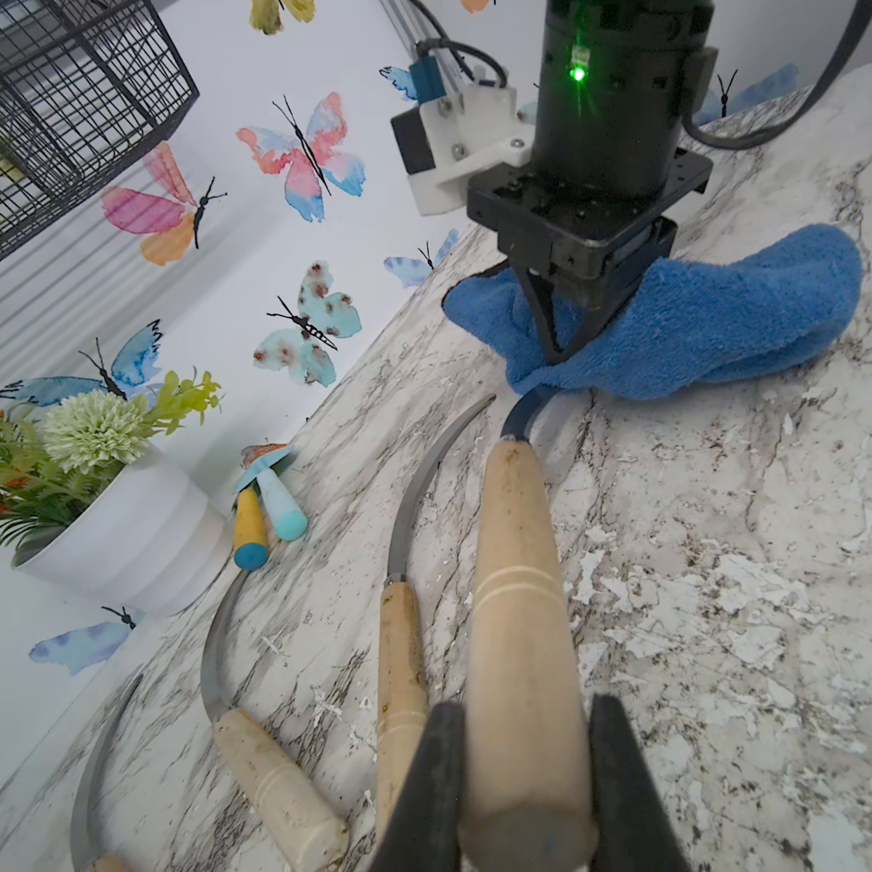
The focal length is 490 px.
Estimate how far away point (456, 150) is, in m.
0.215
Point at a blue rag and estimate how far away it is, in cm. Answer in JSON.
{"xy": [745, 319], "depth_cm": 19.9}
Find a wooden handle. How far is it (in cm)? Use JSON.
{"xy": [304, 825], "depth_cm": 20.8}
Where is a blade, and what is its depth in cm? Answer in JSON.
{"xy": [401, 540], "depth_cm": 31.8}
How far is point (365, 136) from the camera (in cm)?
63.2
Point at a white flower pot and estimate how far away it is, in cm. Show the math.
Position in the image: (139, 552)
Edges: (91, 504), (173, 613)
Apparent size = √((173 − 91)² + (613 − 504)²) = 136 px
Real size ≈ 11.0 cm
Distance = focal length × real size ÷ apparent size = 490 × 11.0 ÷ 136 = 39.6 cm
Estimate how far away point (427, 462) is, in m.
0.364
